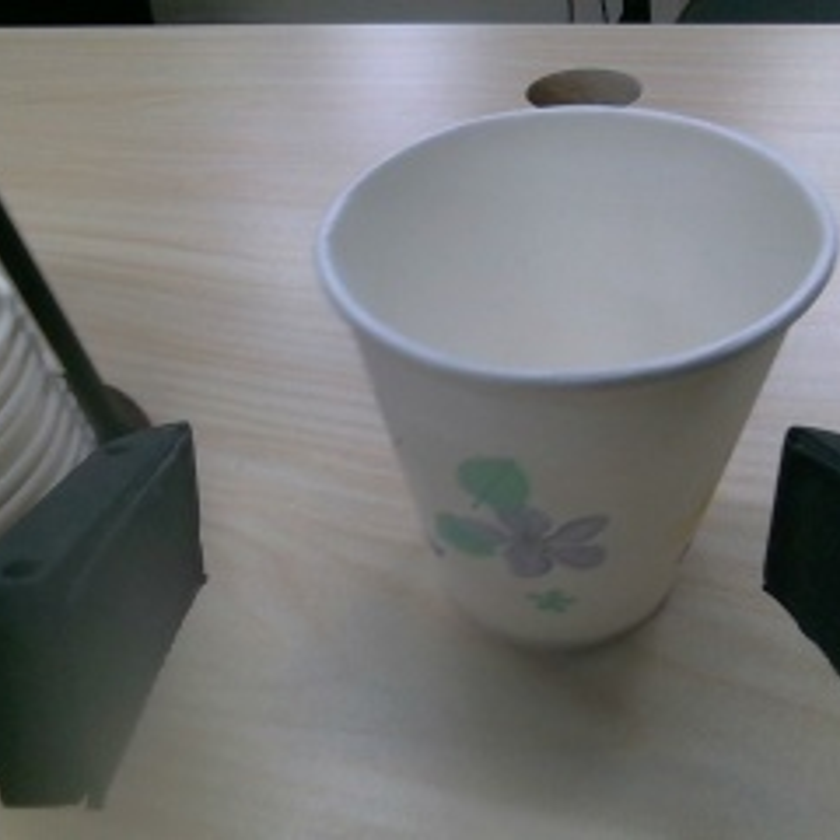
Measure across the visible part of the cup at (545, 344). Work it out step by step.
True size ≈ 6.5 cm
Edge pixels: (324, 232), (732, 440)
Apparent size = √((732 − 324)² + (440 − 232)²) = 458 px
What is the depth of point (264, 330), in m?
0.233
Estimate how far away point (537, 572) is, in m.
0.126
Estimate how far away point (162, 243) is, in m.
0.278
